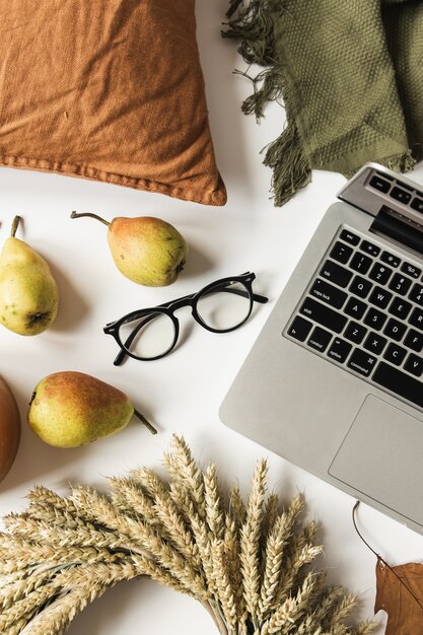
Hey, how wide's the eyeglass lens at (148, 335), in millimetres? roughly 47 millimetres
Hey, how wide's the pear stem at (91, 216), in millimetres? roughly 4 millimetres
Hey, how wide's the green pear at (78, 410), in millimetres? roughly 61 millimetres
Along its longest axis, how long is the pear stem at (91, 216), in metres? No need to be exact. About 0.03 metres.
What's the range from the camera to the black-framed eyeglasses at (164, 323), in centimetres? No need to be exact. The black-framed eyeglasses at (164, 323) sits about 77 centimetres away.
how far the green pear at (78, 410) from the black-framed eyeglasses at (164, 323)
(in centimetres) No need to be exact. Roughly 11 centimetres in a straight line.
